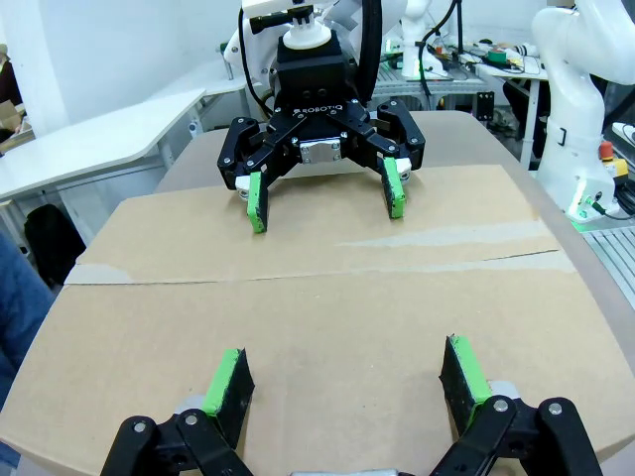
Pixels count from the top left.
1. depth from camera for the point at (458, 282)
Estimated at 7.3 inches.
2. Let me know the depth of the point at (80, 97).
55.8 inches or so.
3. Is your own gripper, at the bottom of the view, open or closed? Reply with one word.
Open
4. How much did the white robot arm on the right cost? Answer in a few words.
Can't tell from a photo.
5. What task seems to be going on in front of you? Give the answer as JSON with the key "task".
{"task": "unclear; no object is being handled"}
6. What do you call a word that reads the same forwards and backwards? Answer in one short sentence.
It is called a palindrome.
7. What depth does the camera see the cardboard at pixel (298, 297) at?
Estimated at 7.5 inches.
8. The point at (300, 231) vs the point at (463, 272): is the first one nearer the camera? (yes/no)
No
